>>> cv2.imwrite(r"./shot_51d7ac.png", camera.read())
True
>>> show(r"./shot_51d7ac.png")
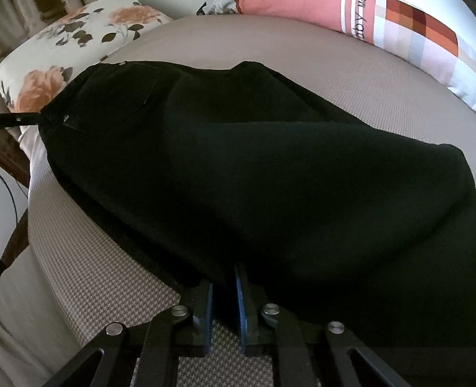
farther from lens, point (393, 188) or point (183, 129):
point (183, 129)
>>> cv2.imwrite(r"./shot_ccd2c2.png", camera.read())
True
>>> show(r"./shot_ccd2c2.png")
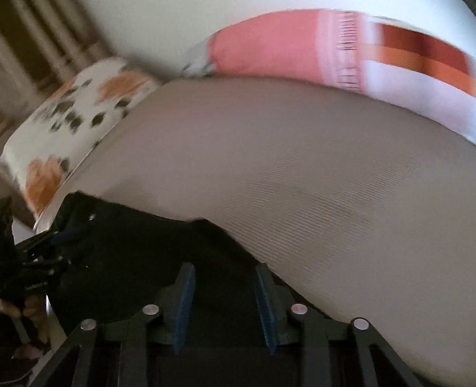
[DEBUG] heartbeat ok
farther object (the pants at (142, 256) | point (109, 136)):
point (109, 136)
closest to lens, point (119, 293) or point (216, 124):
point (119, 293)
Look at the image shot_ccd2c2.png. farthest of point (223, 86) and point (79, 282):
point (223, 86)
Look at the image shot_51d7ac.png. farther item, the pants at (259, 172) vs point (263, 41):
point (263, 41)
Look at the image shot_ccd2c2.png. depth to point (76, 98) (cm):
51.3
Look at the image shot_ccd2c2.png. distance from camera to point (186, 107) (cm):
42.3
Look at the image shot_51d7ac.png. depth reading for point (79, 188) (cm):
16.9
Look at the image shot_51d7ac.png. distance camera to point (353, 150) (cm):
12.1
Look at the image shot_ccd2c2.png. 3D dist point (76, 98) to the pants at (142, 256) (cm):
66.4
